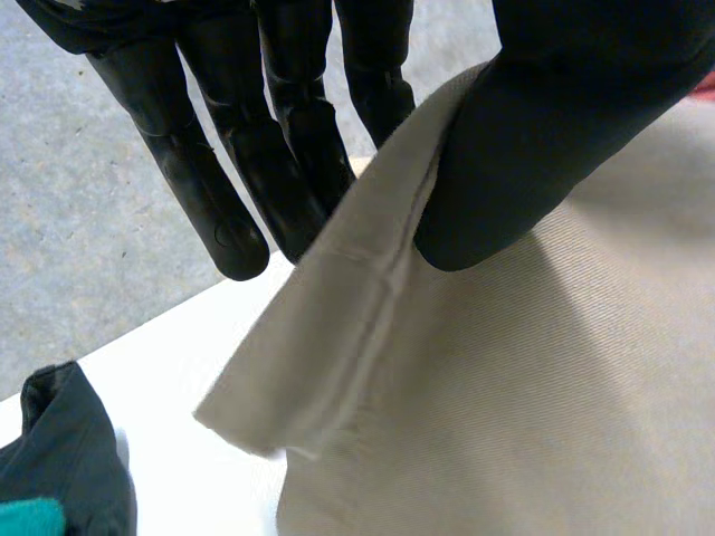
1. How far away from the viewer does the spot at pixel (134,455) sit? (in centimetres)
35 centimetres or so.
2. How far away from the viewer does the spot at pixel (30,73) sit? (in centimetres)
52 centimetres or so.
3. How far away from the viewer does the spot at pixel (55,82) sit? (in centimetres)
53 centimetres or so.
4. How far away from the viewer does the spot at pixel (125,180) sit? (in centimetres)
58 centimetres or so.
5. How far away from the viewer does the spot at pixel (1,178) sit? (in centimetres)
53 centimetres or so.
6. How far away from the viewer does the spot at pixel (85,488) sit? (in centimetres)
27 centimetres or so.
